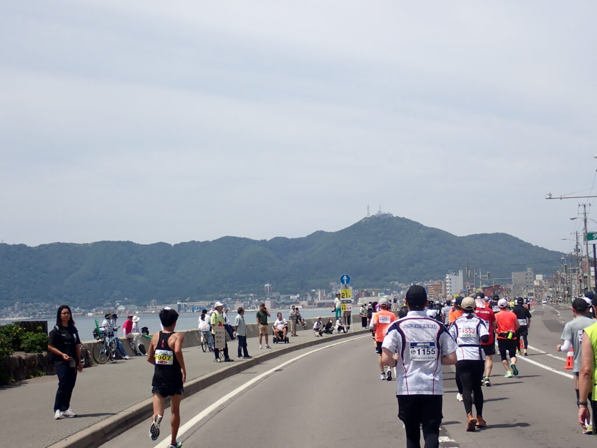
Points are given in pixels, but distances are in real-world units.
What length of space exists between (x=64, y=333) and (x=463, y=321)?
643 centimetres

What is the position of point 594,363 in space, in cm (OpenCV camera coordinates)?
(251, 118, 563)

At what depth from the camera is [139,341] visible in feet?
81.3

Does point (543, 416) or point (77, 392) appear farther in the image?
point (77, 392)

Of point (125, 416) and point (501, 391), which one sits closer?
point (125, 416)

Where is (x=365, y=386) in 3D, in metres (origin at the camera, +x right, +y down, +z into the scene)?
(1.52, 3.70, 15.13)

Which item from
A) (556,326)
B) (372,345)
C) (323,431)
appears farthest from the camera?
(556,326)

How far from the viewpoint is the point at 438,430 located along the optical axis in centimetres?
602

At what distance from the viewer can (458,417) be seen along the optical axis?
10.7 metres

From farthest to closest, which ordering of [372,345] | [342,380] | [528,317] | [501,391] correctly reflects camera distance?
[372,345], [528,317], [342,380], [501,391]

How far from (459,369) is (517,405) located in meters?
2.34

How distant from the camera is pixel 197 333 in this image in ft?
101

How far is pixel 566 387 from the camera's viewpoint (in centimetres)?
1375

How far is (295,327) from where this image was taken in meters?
37.6

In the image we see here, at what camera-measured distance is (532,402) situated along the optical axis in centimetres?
1196

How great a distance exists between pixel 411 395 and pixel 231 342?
26.4m

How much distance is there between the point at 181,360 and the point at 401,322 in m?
3.47

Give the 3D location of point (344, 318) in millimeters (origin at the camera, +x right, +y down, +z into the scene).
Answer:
(2947, 6064, 42719)

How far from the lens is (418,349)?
609cm

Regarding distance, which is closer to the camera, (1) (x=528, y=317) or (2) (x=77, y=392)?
(2) (x=77, y=392)

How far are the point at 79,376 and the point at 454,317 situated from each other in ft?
31.4

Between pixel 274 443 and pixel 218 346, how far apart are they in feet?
39.1

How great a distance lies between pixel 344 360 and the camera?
22.8 m
